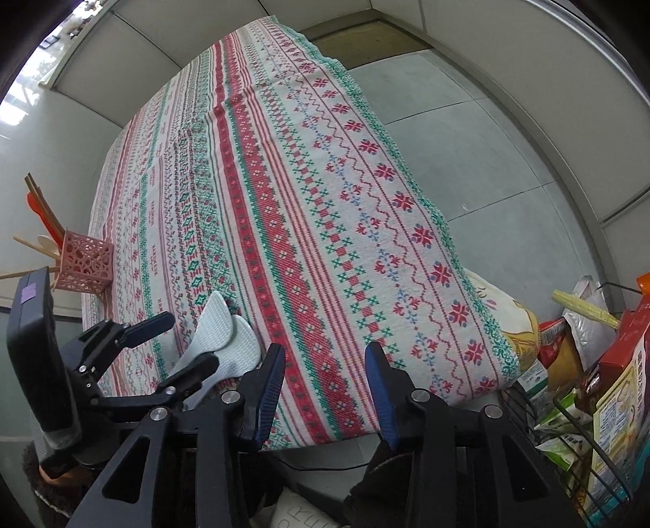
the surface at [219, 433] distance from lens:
0.063 meters
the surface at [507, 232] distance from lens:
0.407 meters
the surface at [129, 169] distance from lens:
0.340 meters
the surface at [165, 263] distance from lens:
0.239 meters
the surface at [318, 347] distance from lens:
0.172 meters
